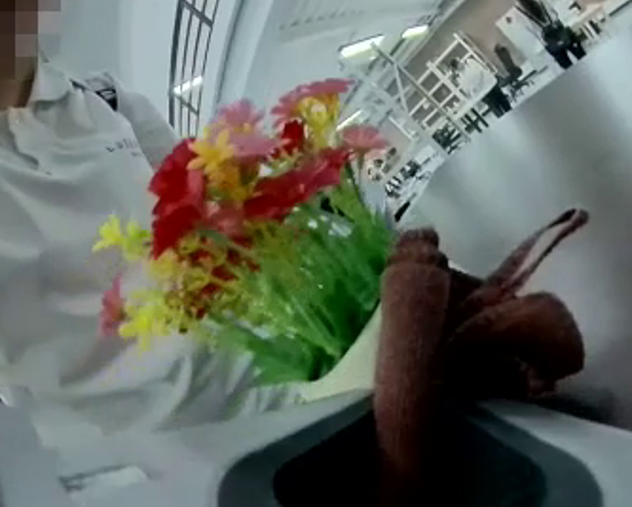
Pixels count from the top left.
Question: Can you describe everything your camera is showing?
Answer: A bunch of red, pink and yellow flowers with green stems stands in a pale container, next to a bunched brown cloth in front of a dark gripper part. A person in a light collared shirt is on the left, with their face pixelated. Behind them is a bright room with ceiling lights, a white frame or shelf and various equipment, all seen at a tilt.

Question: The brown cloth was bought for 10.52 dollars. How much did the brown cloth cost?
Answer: The brown cloth cost 10.52 dollars.

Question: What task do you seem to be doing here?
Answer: Handling a brown cloth

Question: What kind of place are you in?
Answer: You are in a bright indoor space with white walls and ceiling lights, like a workshop or lab.

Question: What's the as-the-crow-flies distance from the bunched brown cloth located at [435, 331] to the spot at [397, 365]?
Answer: About 1.6 centimeters.

